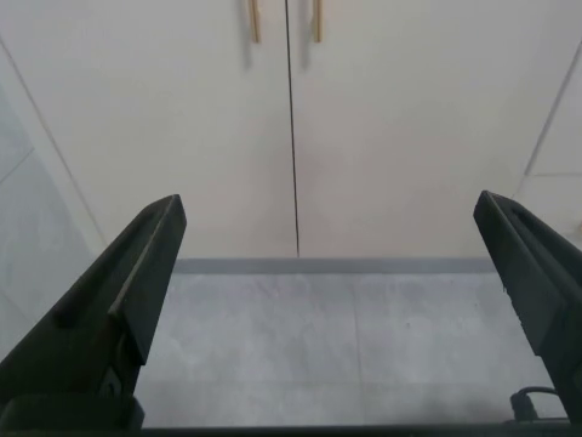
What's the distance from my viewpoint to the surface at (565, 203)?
Roughly 0.730 m

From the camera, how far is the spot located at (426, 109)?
Roughly 0.607 m

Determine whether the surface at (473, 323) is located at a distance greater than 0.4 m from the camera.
Yes

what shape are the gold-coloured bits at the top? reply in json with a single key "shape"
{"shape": "straight bar"}

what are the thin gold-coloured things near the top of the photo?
door handles

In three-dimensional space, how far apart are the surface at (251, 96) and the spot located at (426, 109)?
Roughly 0.272 m

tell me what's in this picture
a gripper's two dark jaws are open in front of a pair of closed white cabinet doors, with a grey tiled floor below.

